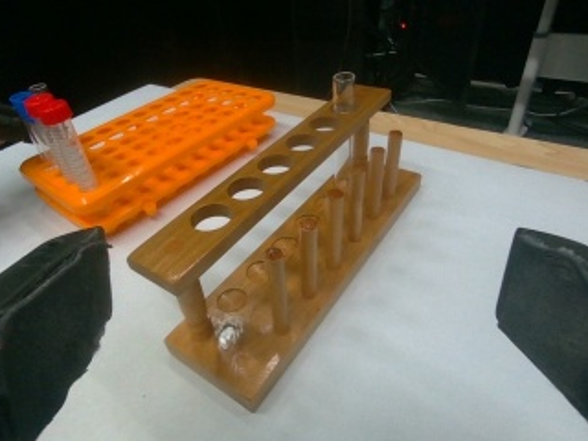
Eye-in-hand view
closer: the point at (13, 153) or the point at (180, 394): the point at (180, 394)
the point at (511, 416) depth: 20 centimetres
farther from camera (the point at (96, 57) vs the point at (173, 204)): the point at (96, 57)
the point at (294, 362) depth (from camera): 23 centimetres
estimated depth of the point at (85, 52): 108 centimetres
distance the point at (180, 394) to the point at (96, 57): 118 centimetres
